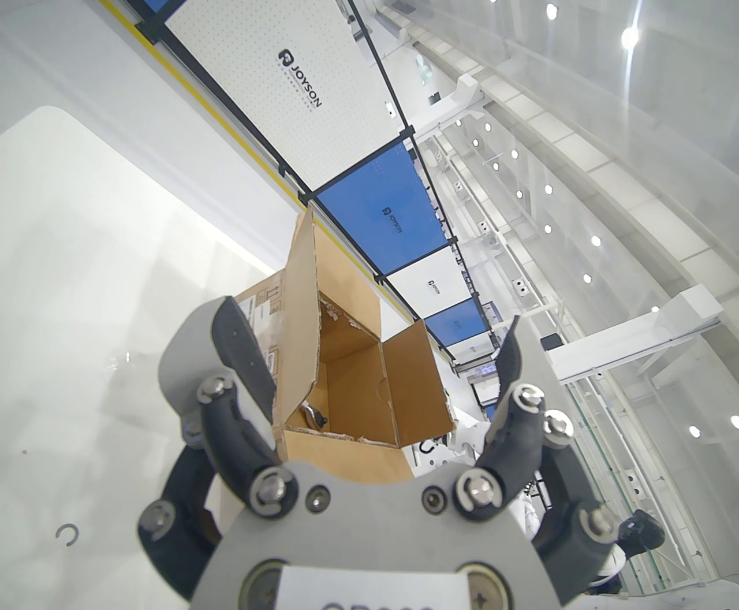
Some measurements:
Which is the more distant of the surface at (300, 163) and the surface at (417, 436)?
surface at (300, 163)
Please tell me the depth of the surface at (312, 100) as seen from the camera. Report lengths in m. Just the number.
2.04
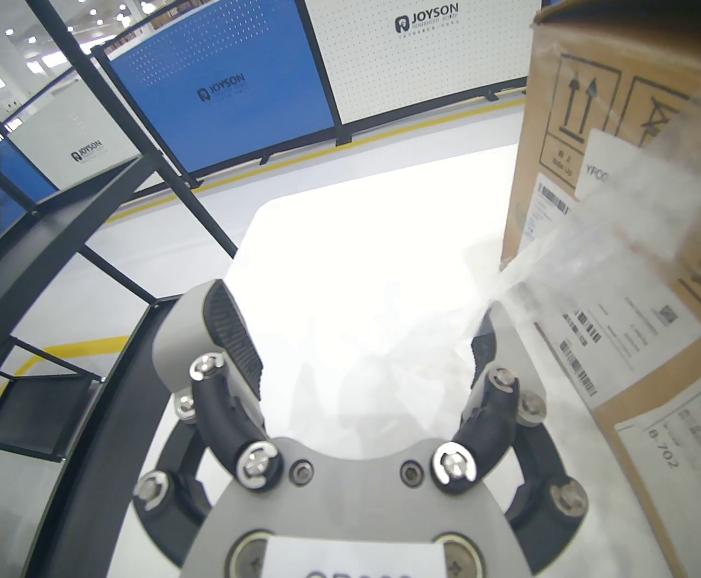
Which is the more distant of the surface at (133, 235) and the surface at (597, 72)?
surface at (133, 235)
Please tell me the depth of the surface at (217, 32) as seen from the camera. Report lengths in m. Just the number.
1.60
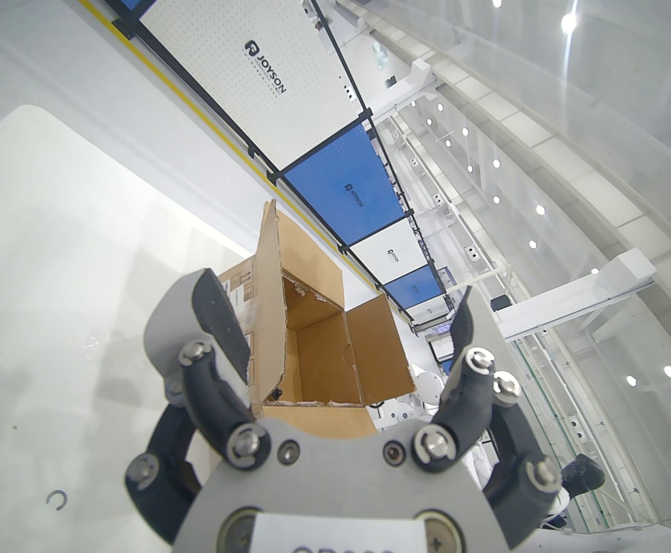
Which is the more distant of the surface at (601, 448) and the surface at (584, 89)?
surface at (601, 448)
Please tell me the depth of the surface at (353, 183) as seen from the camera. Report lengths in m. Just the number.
2.91
